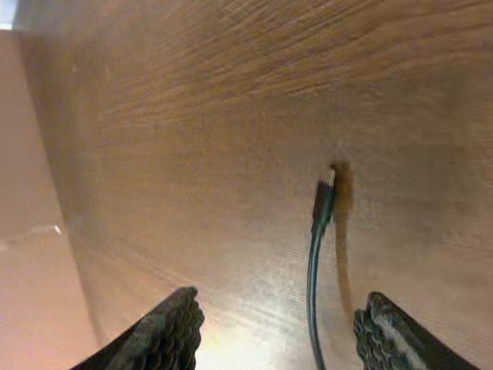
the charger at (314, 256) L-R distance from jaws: right by 0.6 in
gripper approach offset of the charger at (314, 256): 2.7 in
